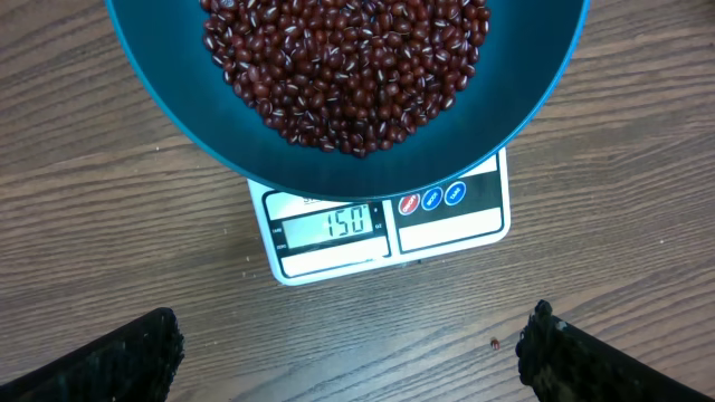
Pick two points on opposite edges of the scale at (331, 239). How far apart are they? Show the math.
True span ≈ 15.3 cm
Edge pixels: (261, 234), (508, 203)
Apparent span = √((508 − 261)² + (234 − 203)²) = 249 px
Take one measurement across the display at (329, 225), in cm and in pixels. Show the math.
True span ≈ 5.1 cm
Edge pixels: (285, 235), (369, 217)
Apparent span = √((369 − 285)² + (235 − 217)²) = 86 px
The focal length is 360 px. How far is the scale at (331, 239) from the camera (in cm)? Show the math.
Distance from the camera = focal length × true span / apparent span = 360 × 15.3 / 249 = 22.1 cm
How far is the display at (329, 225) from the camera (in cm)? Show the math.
Distance from the camera = focal length × true span / apparent span = 360 × 5.1 / 86 = 21.3 cm
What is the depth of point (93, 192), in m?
0.223
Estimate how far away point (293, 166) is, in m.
0.154
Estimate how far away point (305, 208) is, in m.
0.214
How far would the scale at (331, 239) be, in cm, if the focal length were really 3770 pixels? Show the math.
Distance from the camera = focal length × true span / apparent span = 3770 × 15.3 / 249 = 231.7 cm
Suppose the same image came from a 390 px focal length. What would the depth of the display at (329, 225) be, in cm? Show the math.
Distance from the camera = focal length × true span / apparent span = 390 × 5.1 / 86 = 23.1 cm
